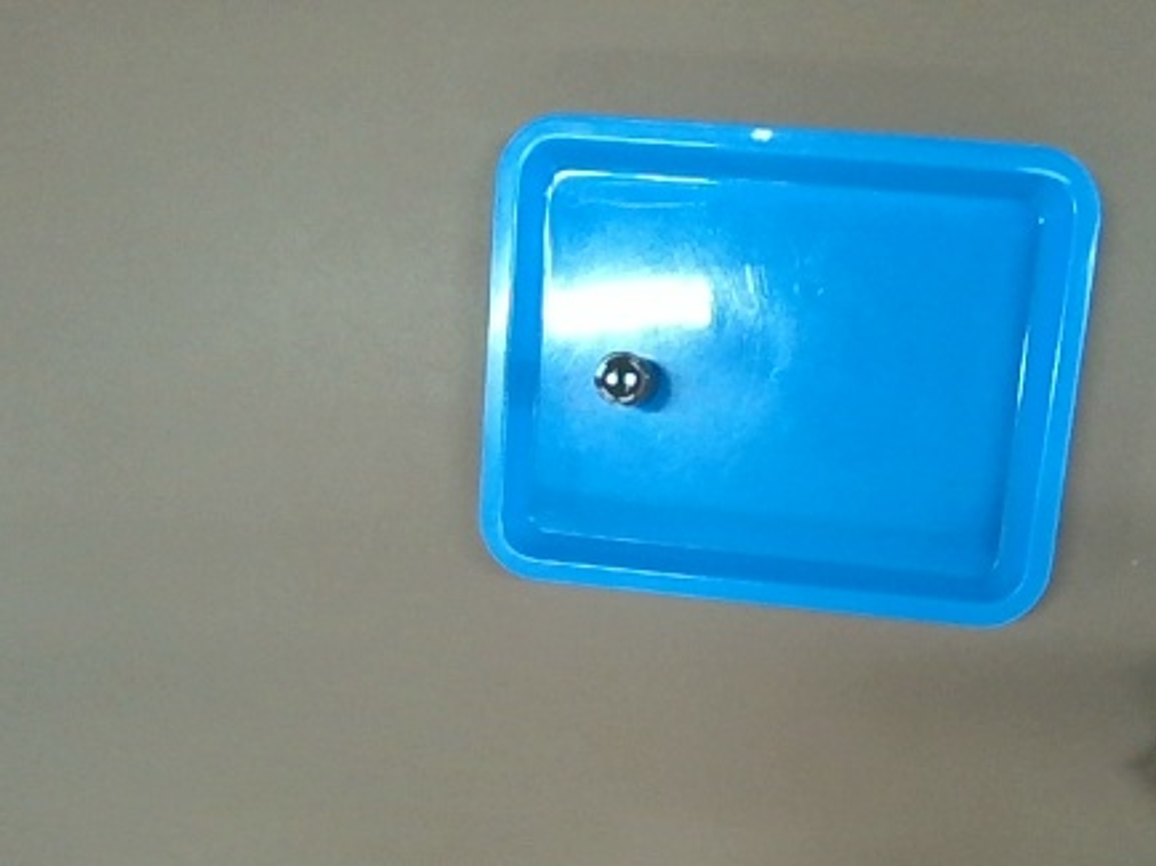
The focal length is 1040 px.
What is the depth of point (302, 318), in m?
0.628
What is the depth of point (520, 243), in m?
0.592
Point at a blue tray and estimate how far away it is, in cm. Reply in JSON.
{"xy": [784, 563], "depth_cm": 61.9}
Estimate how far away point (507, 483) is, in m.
0.615
